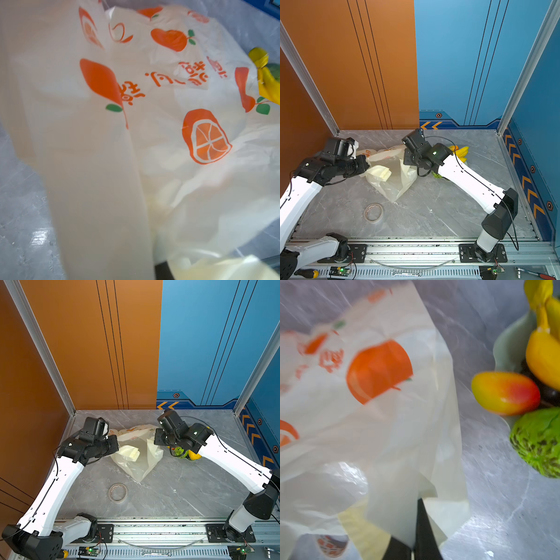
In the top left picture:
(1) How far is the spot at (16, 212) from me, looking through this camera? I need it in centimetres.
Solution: Somewhere near 26.1 centimetres.
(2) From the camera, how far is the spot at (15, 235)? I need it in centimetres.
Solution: Roughly 25.9 centimetres.
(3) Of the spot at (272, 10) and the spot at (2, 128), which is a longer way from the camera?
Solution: The spot at (272, 10) is the more distant one.
